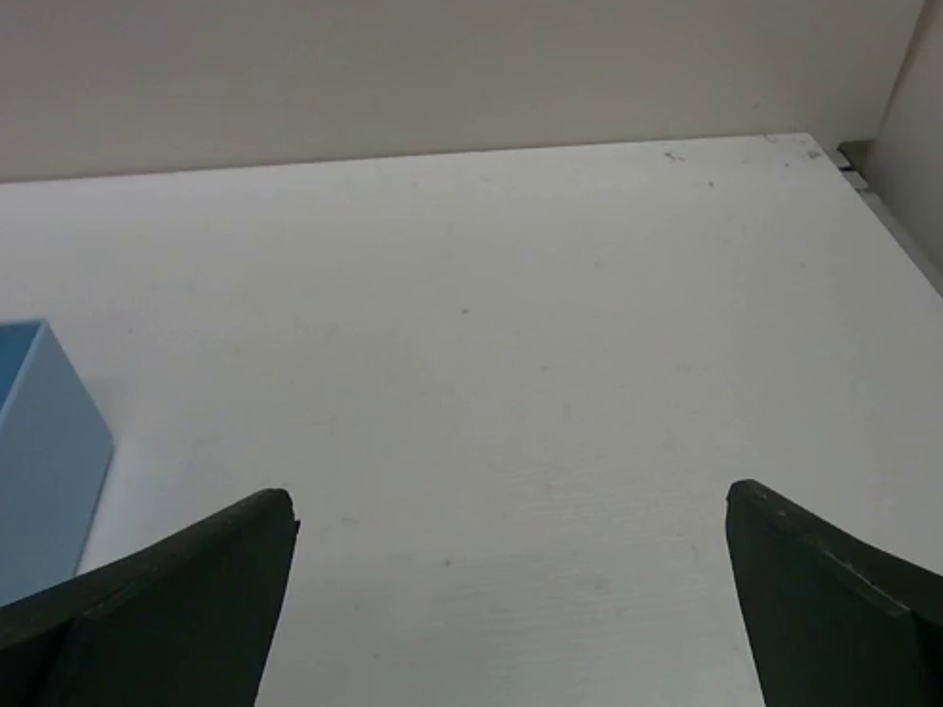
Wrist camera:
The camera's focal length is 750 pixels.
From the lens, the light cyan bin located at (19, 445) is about 0.259 metres away.
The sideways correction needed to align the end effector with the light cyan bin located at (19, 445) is 0.174 metres left.
